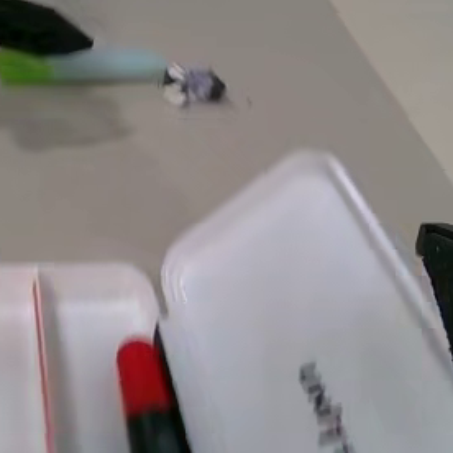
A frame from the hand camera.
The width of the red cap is 0.6 inches.
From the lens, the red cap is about 9.3 inches away.
